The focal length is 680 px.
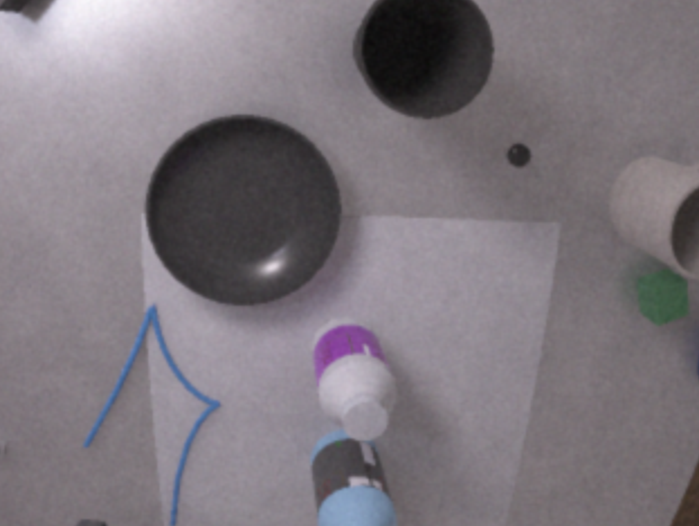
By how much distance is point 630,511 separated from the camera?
65.0 cm

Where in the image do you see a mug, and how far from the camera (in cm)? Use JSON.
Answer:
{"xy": [697, 221], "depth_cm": 51.9}

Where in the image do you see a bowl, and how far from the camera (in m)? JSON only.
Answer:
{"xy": [243, 210], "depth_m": 0.496}

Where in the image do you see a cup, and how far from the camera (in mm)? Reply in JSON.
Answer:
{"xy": [423, 48], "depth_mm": 478}

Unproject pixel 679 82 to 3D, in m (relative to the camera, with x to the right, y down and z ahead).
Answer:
(0.278, -0.153, 0.512)

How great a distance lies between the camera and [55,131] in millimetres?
466

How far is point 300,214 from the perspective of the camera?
0.501m

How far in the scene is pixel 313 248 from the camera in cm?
49.8

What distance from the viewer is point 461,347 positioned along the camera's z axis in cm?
55.8

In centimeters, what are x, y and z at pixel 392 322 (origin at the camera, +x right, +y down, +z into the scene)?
(3.4, 4.8, 54.3)

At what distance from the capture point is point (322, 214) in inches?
19.39

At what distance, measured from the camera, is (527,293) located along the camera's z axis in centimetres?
55.0

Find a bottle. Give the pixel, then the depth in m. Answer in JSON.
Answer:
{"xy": [353, 378], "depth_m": 0.452}

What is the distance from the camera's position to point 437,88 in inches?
16.92

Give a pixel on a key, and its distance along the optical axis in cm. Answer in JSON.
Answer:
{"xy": [522, 160], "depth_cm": 51.4}
